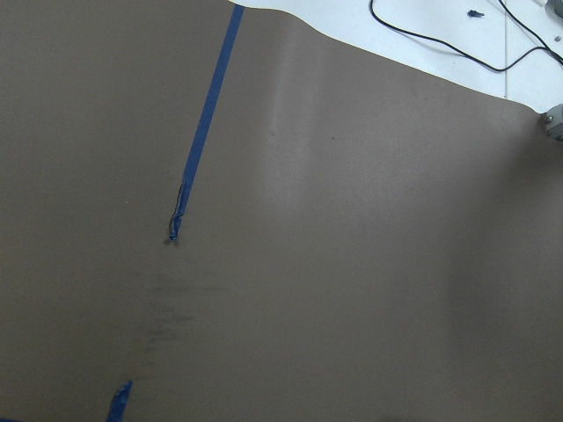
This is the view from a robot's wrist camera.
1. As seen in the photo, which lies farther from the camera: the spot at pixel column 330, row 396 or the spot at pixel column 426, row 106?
the spot at pixel column 426, row 106
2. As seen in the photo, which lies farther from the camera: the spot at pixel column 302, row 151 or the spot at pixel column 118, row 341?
the spot at pixel column 302, row 151
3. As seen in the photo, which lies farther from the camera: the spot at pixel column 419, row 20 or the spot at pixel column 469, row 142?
the spot at pixel column 419, row 20
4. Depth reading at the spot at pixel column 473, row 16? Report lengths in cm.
approx. 65.7 cm
